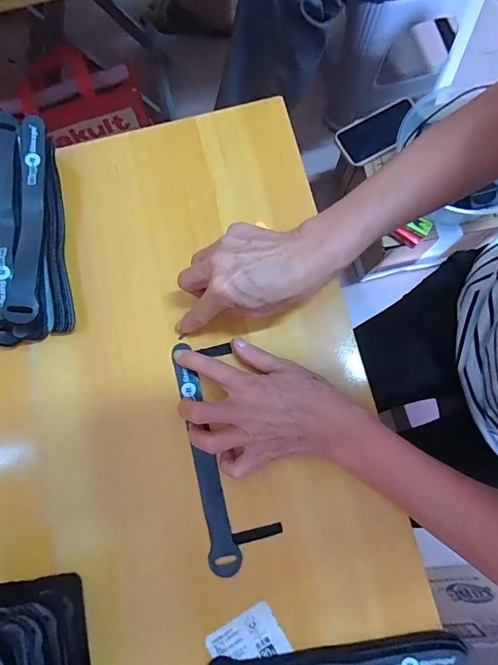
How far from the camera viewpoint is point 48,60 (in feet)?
2.124

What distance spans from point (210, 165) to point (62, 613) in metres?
0.421

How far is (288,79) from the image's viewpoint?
58.8 centimetres

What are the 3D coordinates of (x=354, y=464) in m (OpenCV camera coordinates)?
(0.081, 0.103, 0.300)

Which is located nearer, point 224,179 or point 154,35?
point 224,179

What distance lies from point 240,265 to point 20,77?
1.189 meters

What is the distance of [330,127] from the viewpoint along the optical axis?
3.251 feet

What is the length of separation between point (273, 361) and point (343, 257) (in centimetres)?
10.5

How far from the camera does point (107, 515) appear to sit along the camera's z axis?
1.123 feet

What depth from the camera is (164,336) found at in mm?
369

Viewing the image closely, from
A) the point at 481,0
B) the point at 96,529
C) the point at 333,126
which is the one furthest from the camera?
the point at 333,126

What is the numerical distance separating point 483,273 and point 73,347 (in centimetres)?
43.0

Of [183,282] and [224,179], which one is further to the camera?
[224,179]

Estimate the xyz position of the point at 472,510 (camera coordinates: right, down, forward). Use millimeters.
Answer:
(154, 123, 271)

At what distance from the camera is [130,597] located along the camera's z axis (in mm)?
315

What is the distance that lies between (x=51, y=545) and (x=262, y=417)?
0.728 feet

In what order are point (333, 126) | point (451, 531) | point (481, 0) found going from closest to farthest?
1. point (451, 531)
2. point (481, 0)
3. point (333, 126)

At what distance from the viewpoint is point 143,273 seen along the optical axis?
0.376m

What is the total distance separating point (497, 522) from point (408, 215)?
228 mm

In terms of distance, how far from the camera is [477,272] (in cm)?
43.2

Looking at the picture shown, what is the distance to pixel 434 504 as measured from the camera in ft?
0.917

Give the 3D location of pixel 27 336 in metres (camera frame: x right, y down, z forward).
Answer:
(-0.204, 0.005, 0.350)
